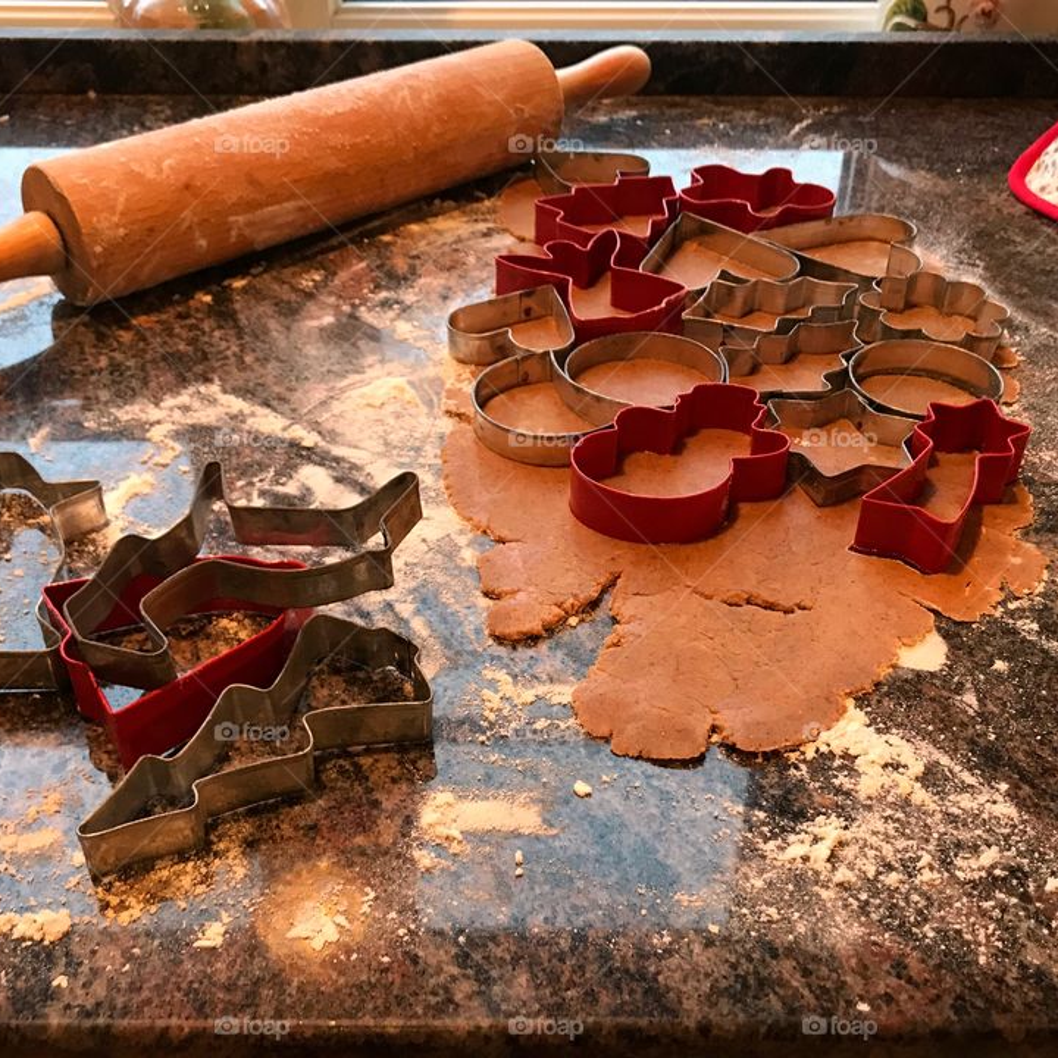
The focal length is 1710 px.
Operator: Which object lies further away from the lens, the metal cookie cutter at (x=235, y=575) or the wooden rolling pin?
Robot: wooden rolling pin
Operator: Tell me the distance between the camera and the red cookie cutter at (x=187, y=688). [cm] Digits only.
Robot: 52.8
